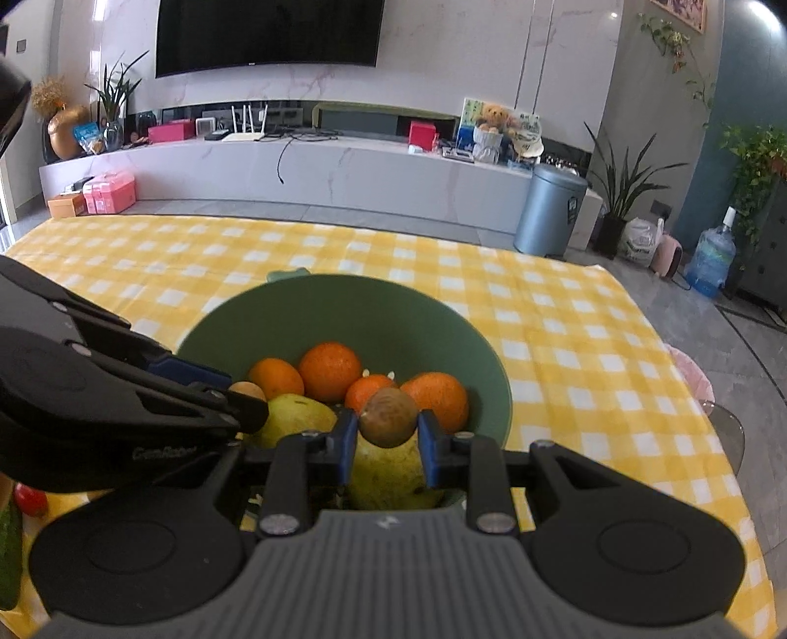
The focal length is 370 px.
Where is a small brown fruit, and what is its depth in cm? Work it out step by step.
Pixel: (389, 416)
Opposite edges: (376, 445), (402, 392)
Apparent size = √((402 - 376)² + (445 - 392)²) = 59 px
Physical size ≈ 2.3 cm
Distance from the camera = focal length · physical size / apparent size = 370 · 2.3 / 59 = 14.4 cm
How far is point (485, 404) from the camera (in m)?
0.22
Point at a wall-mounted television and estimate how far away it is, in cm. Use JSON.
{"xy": [348, 38], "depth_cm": 128.0}
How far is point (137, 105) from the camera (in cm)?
150.0
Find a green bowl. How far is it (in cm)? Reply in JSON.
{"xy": [394, 327], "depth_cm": 27.9}
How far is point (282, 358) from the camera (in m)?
0.27
